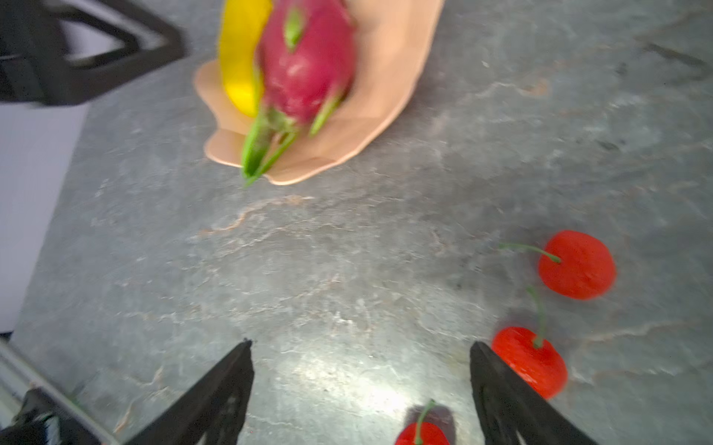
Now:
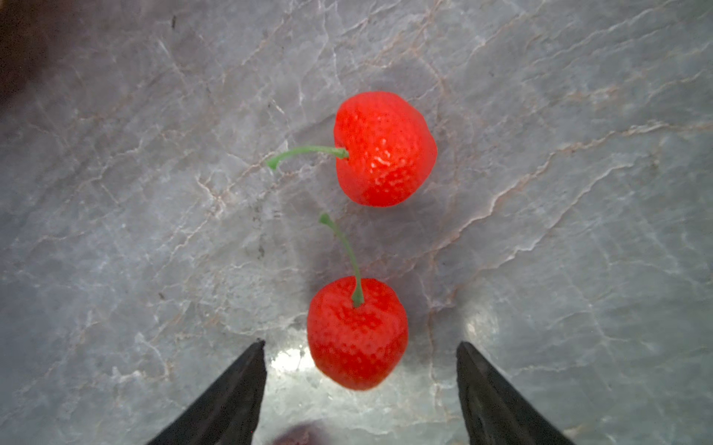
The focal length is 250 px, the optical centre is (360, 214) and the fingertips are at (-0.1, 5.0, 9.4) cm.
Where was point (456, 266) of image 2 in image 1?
[603, 358]
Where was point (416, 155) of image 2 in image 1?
[608, 280]
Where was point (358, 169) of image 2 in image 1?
[565, 272]
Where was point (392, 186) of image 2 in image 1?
[586, 290]
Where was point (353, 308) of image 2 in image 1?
[533, 347]
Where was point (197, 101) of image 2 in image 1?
[448, 188]
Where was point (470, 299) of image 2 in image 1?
[609, 386]
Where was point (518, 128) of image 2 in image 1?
[681, 287]
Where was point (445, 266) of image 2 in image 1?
[594, 354]
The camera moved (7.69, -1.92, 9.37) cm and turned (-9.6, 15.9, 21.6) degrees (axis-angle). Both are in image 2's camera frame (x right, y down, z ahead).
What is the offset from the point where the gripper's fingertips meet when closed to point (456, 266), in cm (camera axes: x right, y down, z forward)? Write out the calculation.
Same point in image 1: (603, 358)
Lens distortion: small
With the camera's turn undone = (603, 358) rotated by (9.6, -15.9, -21.6) degrees = (507, 223)
Disparity in x = 507 - 456 = 51 px
Pixels from centre = 507 - 360 = 147 px
Depth = (focal length * move right - pixels from centre * move ahead) / disparity = (250 * 7.69 - 147 * 9.37) / 51 = (1922.5 - 1377.39) / 51 = 545.11 / 51 = 10.7 cm
Right of the camera = (x - centre x) * depth / focal length = (456 - 360) * 10.7 / 250 = 4.1 cm
Down from the camera = (y - centre y) * depth / focal length = (266 - 214) * 10.7 / 250 = 2.2 cm
Offset = (right, down, depth) - fingertips = (4.1, 2.2, 10.7) - (-0.1, 5.0, 9.4) = (4.2, -2.8, 1.3) cm
Between the fingers? no
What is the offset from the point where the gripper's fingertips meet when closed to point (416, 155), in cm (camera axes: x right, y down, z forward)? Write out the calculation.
Same point in image 1: (608, 280)
Lens distortion: small
With the camera's turn undone = (608, 280) rotated by (9.6, -15.9, -21.6) degrees = (497, 164)
Disparity in x = 497 - 416 = 81 px
Pixels from centre = 497 - 360 = 137 px
Depth = (focal length * move right - pixels from centre * move ahead) / disparity = (250 * 7.69 - 137 * 9.37) / 81 = (1922.5 - 1283.69) / 81 = 638.81 / 81 = 7.9 cm
Right of the camera ~ 1.8 cm
Down from the camera ~ -1.7 cm
Offset = (right, down, depth) - fingertips = (1.8, -1.7, 7.9) - (-0.1, 5.0, 9.4) = (1.9, -6.7, -1.5) cm
Between the fingers? no
